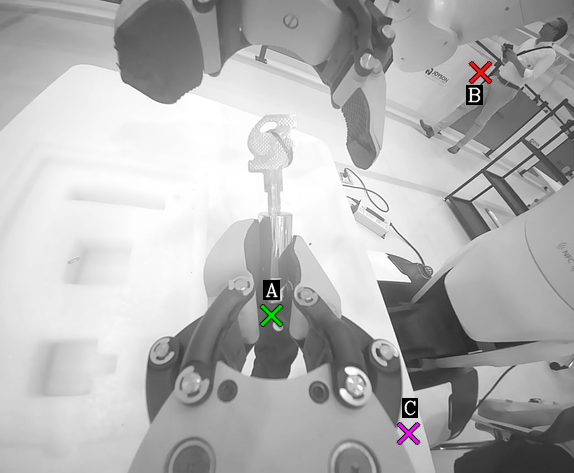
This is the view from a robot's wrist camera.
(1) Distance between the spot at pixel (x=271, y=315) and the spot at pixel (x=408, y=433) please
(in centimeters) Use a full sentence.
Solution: distance from the spot at pixel (x=271, y=315) to the spot at pixel (x=408, y=433) is roughly 29.5 centimeters
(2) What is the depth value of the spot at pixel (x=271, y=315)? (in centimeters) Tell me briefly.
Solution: The depth of the spot at pixel (x=271, y=315) is 10.9 centimeters.
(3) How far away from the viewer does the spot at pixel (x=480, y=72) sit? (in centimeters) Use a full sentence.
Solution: The camera depth at the spot at pixel (x=480, y=72) is 254.0 centimeters.
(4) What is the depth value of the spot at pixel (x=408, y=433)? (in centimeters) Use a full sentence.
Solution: Looking through the camera, the spot at pixel (x=408, y=433) is about 24.5 centimeters away.
